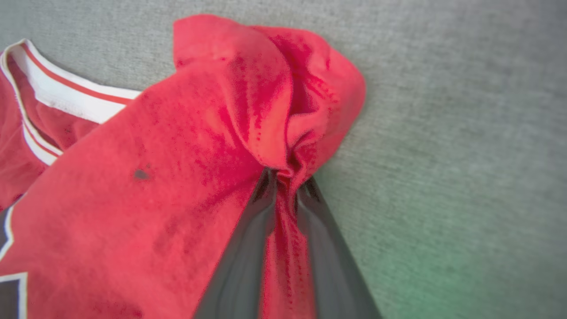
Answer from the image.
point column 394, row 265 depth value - 83 mm.
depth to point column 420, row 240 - 79 mm.
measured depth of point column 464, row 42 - 69 mm.
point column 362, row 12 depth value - 77 mm.
